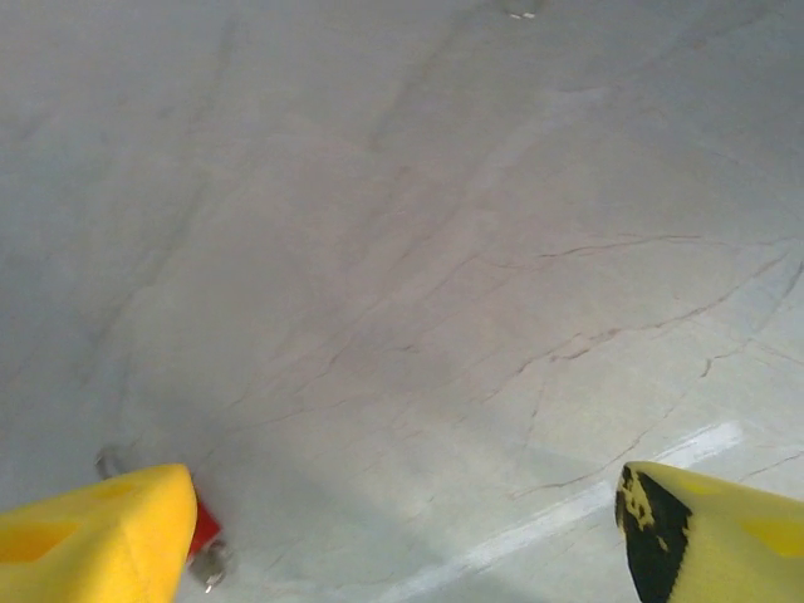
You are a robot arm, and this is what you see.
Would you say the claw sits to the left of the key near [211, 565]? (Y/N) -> N
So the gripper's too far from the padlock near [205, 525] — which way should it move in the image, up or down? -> Down
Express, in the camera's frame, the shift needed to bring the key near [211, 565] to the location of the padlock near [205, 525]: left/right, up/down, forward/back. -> Left 3 mm, up 30 mm and back 4 mm
